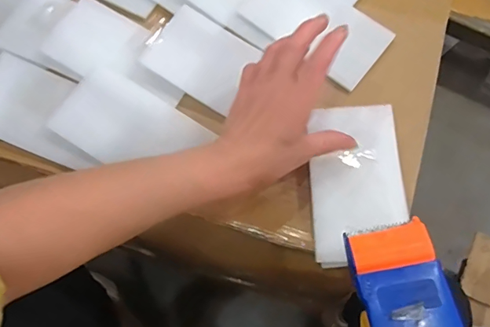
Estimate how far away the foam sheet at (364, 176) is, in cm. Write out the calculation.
Endpoints: (334, 108), (345, 266)
True size ≈ 13.9 cm
Size in the image = √((345 − 334)² + (266 − 108)²) = 158 px
Focal length ≈ 450 px
Distance = focal length × true size / size in the image = 450 × 13.9 / 158 = 39.6 cm
